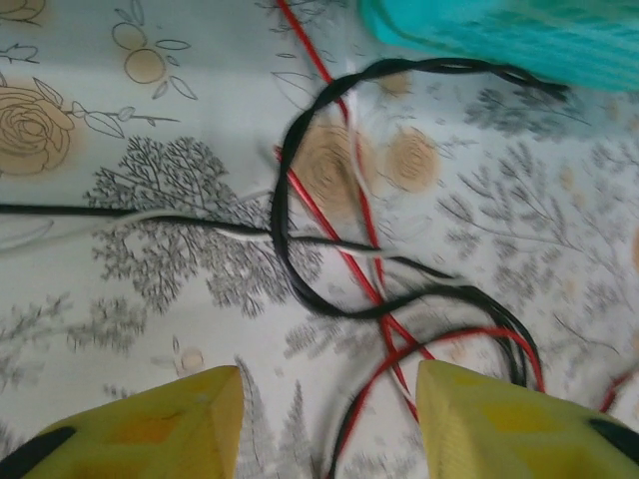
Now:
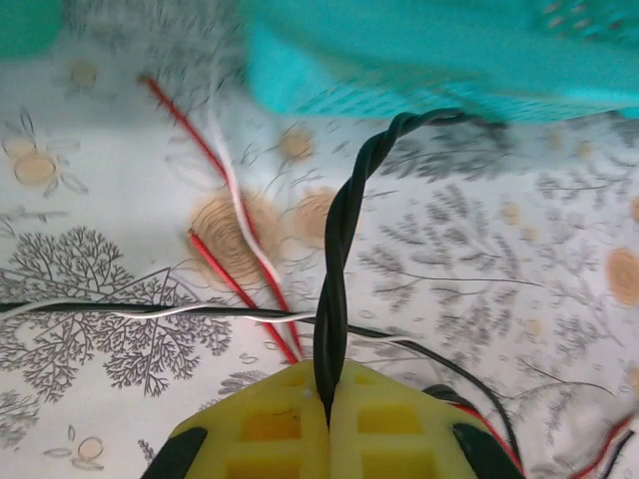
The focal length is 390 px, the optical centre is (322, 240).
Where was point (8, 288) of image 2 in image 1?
[118, 193]
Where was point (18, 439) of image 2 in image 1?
[128, 346]
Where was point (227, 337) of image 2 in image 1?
[318, 268]
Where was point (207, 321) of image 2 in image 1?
[302, 250]
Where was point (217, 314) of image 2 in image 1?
[311, 244]
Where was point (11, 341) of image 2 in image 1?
[121, 249]
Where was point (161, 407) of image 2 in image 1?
[256, 329]
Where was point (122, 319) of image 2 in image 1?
[225, 239]
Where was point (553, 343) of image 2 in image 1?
[581, 304]
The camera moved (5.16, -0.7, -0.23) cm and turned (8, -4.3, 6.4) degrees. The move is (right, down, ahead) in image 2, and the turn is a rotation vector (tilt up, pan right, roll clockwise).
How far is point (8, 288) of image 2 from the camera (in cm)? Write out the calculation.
Same point in image 1: (118, 193)
Lens distortion: small
With the camera's turn undone = (118, 193) rotated by (-8, 4.3, -6.4) degrees = (154, 269)
Disparity in x = 154 - 8 = 146 px
Pixels from centre = 154 - 322 = -168 px
Depth = (focal length * move right - pixels from centre * move ahead) / disparity = (390 * 5.16 - (-168) * (-0.23)) / 146 = (2012.4 - 38.64) / 146 = 1973.76 / 146 = 13.5 cm
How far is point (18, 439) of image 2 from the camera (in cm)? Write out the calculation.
Same point in image 1: (128, 346)
Lens distortion: small
With the camera's turn undone = (128, 346) rotated by (-8, 4.3, -6.4) degrees = (170, 423)
Disparity in x = 170 - 18 = 152 px
Pixels from centre = 170 - 322 = -152 px
Depth = (focal length * move right - pixels from centre * move ahead) / disparity = (390 * 5.16 - (-152) * (-0.23)) / 152 = (2012.4 - 34.96) / 152 = 1977.44 / 152 = 13.0 cm
